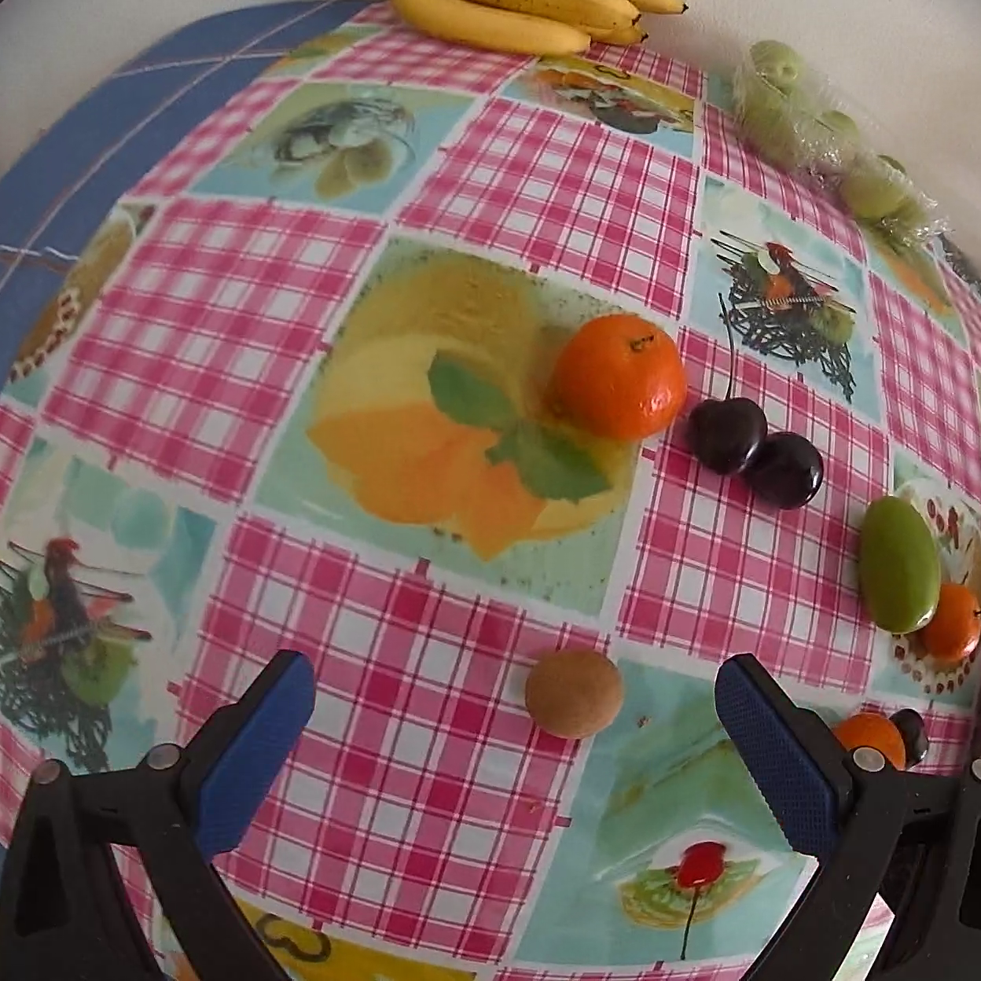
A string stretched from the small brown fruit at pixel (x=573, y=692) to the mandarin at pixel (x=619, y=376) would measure 87 mm.
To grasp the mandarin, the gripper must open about 40 mm.
